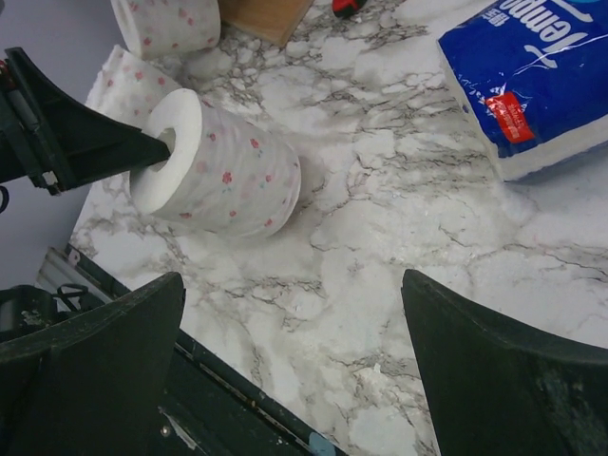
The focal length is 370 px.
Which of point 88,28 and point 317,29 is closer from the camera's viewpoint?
point 317,29

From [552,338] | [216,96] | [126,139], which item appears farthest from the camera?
[216,96]

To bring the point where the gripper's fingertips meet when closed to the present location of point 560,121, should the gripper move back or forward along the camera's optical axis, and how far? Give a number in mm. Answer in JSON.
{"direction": "forward", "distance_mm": 50}

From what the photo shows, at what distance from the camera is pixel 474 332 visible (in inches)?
3.30

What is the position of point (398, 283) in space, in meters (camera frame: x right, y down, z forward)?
(0.076, 0.044, 0.309)

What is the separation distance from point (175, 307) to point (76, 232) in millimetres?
637

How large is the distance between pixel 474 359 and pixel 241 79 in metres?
0.491

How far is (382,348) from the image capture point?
0.302 m

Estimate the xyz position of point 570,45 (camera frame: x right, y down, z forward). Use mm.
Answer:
(132, -92, 184)

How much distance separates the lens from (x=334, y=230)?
0.356m

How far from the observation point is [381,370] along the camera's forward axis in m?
0.298

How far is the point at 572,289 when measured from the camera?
24.2cm

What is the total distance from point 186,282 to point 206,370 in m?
0.109

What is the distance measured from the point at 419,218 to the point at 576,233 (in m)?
0.109

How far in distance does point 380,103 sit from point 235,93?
0.224 meters

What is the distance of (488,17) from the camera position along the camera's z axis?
212 mm

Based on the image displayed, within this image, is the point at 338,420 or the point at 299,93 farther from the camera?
the point at 299,93

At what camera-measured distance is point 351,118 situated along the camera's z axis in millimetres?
378

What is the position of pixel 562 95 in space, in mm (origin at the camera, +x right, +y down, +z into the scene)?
(133, -70, 191)

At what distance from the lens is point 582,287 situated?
0.784ft

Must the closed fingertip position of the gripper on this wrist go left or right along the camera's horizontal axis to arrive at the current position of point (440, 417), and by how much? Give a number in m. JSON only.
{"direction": "right", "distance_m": 0.045}

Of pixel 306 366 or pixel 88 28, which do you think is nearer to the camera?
pixel 306 366

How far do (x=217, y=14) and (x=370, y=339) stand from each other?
464 millimetres

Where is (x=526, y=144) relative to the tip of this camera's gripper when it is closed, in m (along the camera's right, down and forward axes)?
(0.131, -0.068, 0.061)

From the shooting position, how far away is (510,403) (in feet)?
0.226

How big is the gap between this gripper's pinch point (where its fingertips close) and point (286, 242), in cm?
23.7

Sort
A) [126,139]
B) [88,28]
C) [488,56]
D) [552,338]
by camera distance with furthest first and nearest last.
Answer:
[88,28] → [126,139] → [488,56] → [552,338]
